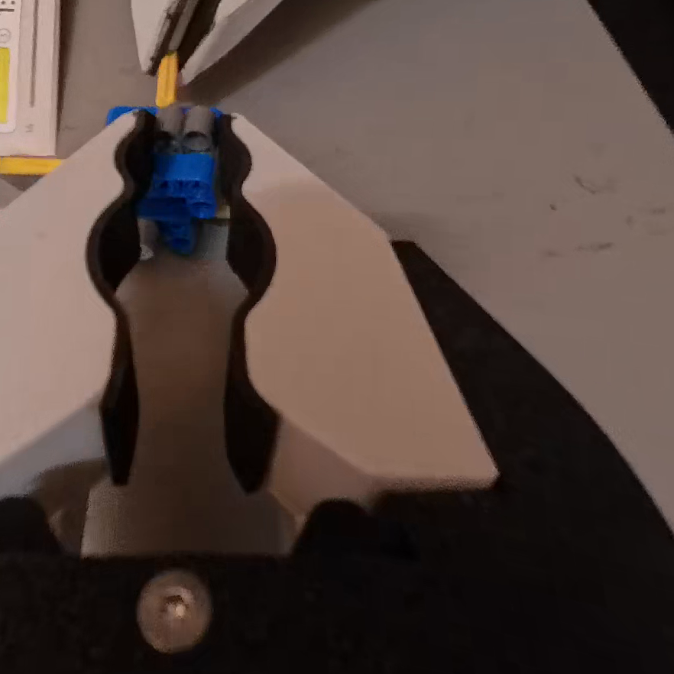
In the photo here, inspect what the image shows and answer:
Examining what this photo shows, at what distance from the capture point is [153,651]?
5.3cm

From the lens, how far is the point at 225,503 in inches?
6.34

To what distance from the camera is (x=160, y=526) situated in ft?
0.514

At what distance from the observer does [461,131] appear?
0.193m

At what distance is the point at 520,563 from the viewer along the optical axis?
70mm

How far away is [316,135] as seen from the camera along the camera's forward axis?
0.182 metres

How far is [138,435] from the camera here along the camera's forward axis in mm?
158

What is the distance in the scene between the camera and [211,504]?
160 mm

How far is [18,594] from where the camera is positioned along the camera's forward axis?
5.2 cm
